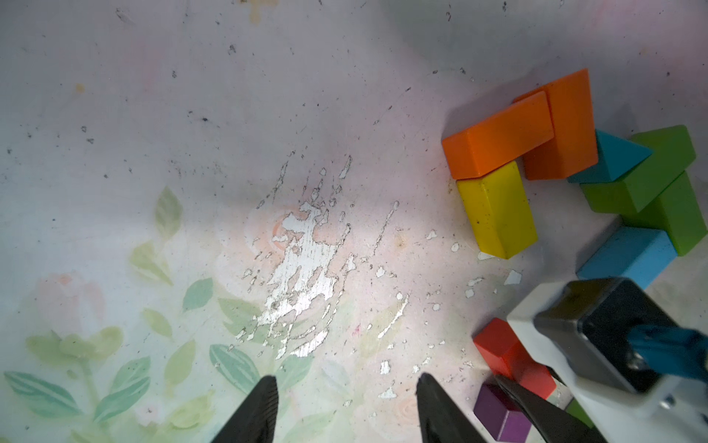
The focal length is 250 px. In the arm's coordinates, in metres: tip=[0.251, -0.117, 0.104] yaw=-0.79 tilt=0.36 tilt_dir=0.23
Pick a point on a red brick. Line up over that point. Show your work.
Red brick: at (505, 352)
Going straight down, the gripper lands at: (324, 283)
Offset right in the image ≈ 0.135 m
Offset up in the image ≈ -0.050 m
Image right, in the arm's axes = (cos(yaw), sin(yaw)) = (cos(-0.79), sin(-0.79)) = (0.704, -0.710)
Image up, in the arm's axes = (-sin(yaw), cos(yaw)) = (0.710, 0.704)
Move = offset right * image right + offset up * image up = 0.135 * (0.704, -0.710) + (-0.050) * (0.710, 0.704) = (0.060, -0.131) m
New position = tip + move = (0.251, -0.117) + (0.060, -0.131) = (0.311, -0.248) m
Distance to move = sqrt(0.060^2 + (-0.131)^2) = 0.144 m
Lined up before moving (within 0.02 m)? 0.144 >= 0.02, so no
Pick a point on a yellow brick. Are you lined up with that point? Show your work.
Yellow brick: at (496, 210)
Going straight down, the gripper lands at: (324, 283)
Offset right in the image ≈ 0.114 m
Offset up in the image ≈ 0.051 m
Image right, in the arm's axes = (cos(yaw), sin(yaw)) = (cos(-0.79), sin(-0.79)) = (0.704, -0.710)
Image up, in the arm's axes = (-sin(yaw), cos(yaw)) = (0.710, 0.704)
Move = offset right * image right + offset up * image up = 0.114 * (0.704, -0.710) + 0.051 * (0.710, 0.704) = (0.116, -0.045) m
New position = tip + move = (0.251, -0.117) + (0.116, -0.045) = (0.367, -0.162) m
Distance to move = sqrt(0.116^2 + (-0.045)^2) = 0.124 m
Lined up (within 0.02 m)? 0.124 >= 0.02, so no
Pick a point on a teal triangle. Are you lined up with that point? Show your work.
Teal triangle: at (613, 157)
Going straight down, the gripper lands at: (324, 283)
Offset right in the image ≈ 0.200 m
Offset up in the image ≈ 0.086 m
Image right, in the arm's axes = (cos(yaw), sin(yaw)) = (cos(-0.79), sin(-0.79)) = (0.704, -0.710)
Image up, in the arm's axes = (-sin(yaw), cos(yaw)) = (0.710, 0.704)
Move = offset right * image right + offset up * image up = 0.200 * (0.704, -0.710) + 0.086 * (0.710, 0.704) = (0.202, -0.081) m
New position = tip + move = (0.251, -0.117) + (0.202, -0.081) = (0.453, -0.198) m
Distance to move = sqrt(0.202^2 + (-0.081)^2) = 0.218 m
Lined up (within 0.02 m)? 0.218 >= 0.02, so no
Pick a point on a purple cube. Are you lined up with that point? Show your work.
Purple cube: at (497, 418)
Going straight down, the gripper lands at: (324, 283)
Offset right in the image ≈ 0.138 m
Offset up in the image ≈ -0.109 m
Image right, in the arm's axes = (cos(yaw), sin(yaw)) = (cos(-0.79), sin(-0.79)) = (0.704, -0.710)
Image up, in the arm's axes = (-sin(yaw), cos(yaw)) = (0.710, 0.704)
Move = offset right * image right + offset up * image up = 0.138 * (0.704, -0.710) + (-0.109) * (0.710, 0.704) = (0.020, -0.175) m
New position = tip + move = (0.251, -0.117) + (0.020, -0.175) = (0.271, -0.292) m
Distance to move = sqrt(0.020^2 + (-0.175)^2) = 0.176 m
Lined up (within 0.02 m)? 0.176 >= 0.02, so no
